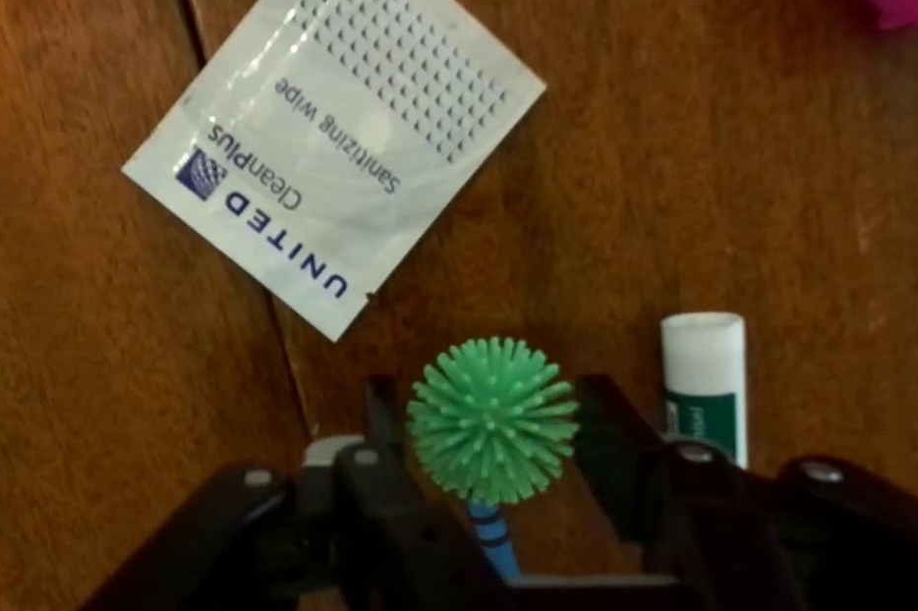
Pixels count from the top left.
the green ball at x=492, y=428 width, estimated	3.7 cm.
